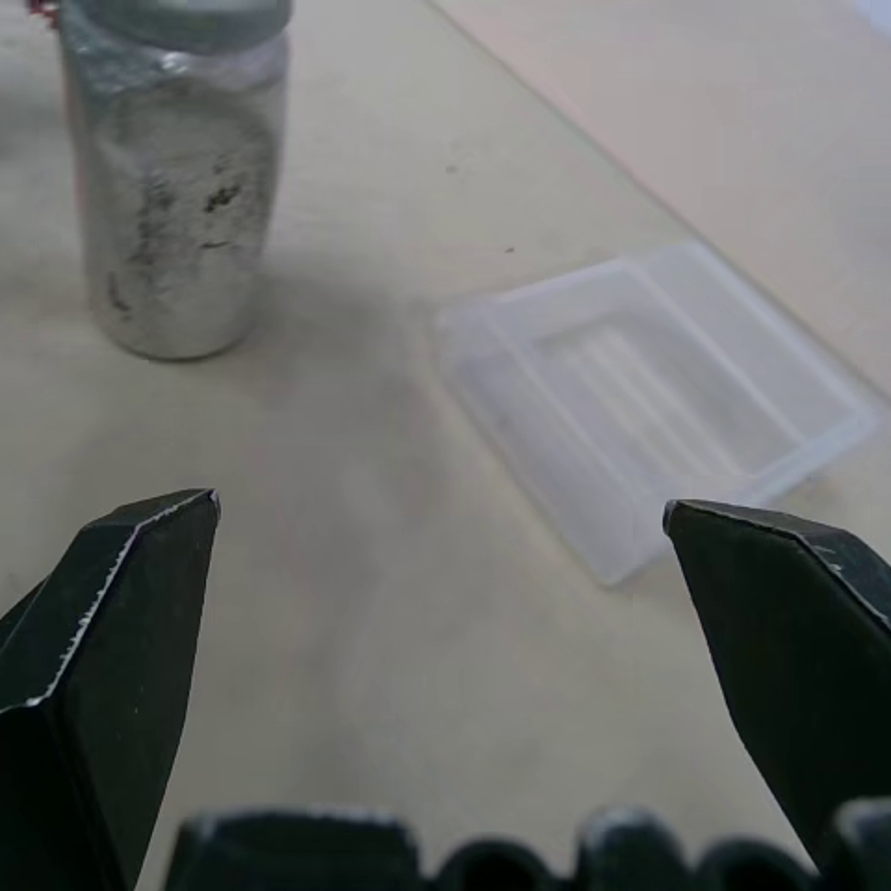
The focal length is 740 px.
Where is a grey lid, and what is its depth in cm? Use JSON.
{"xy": [199, 26], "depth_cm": 15.5}
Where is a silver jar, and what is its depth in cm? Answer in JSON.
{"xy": [175, 82], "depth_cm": 16.1}
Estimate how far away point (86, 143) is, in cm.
17.5
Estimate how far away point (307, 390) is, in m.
0.227
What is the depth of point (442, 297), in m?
0.266
